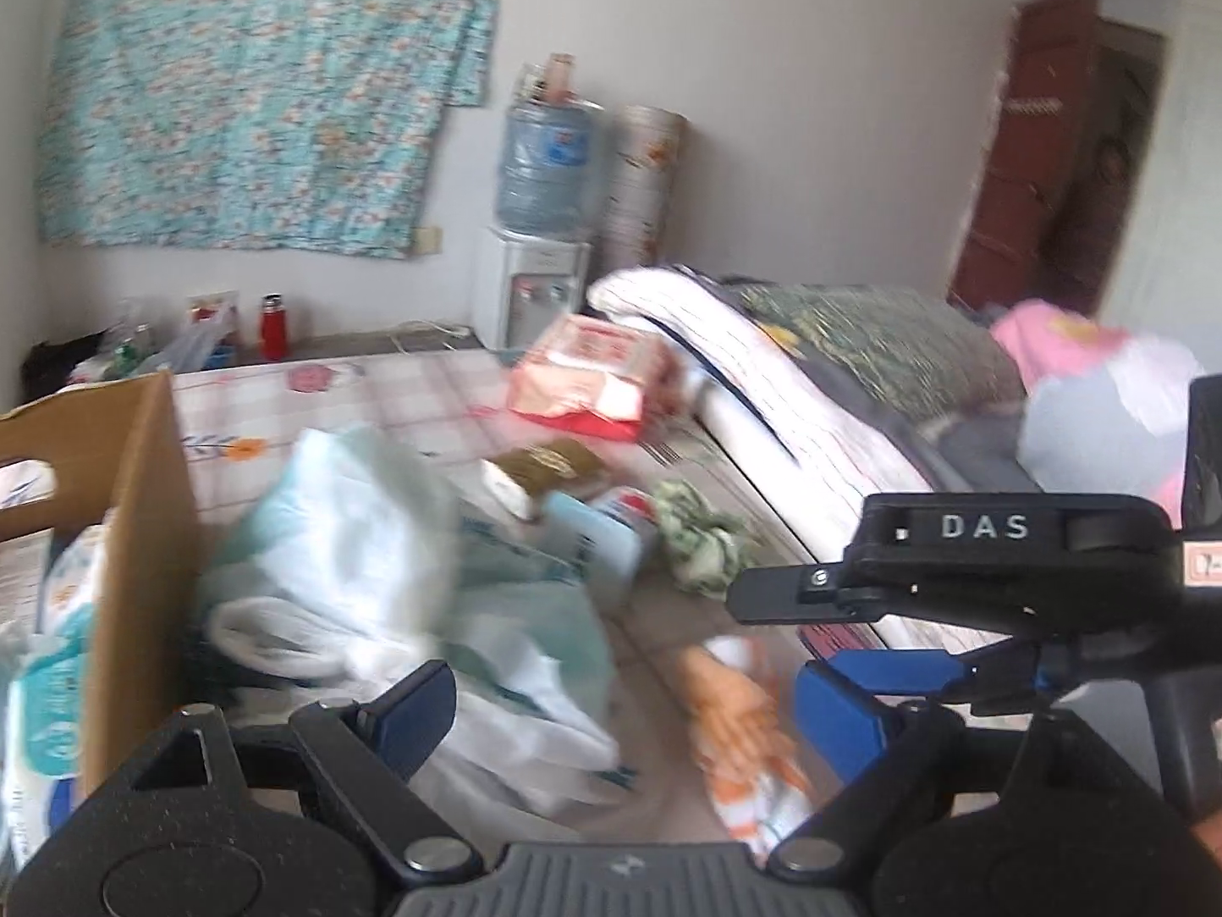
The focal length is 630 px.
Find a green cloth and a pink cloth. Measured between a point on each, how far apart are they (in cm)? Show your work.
Green cloth: pixel (706, 543), depth: about 36.7 cm
Pink cloth: pixel (1049, 340), depth: about 63.0 cm
Gap across the image: about 54.1 cm
Depth gap = 63.0 - 36.7 = 26.3 cm
Total distance = sqrt(gap across the image^2 + depth gap^2) = sqrt(54.1^2 + 26.3^2) = 60.2 cm
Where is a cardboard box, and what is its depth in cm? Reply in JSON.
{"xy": [109, 444], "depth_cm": 29.1}
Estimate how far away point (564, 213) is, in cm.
155.6
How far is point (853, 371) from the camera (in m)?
0.557
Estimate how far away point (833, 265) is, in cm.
218.8
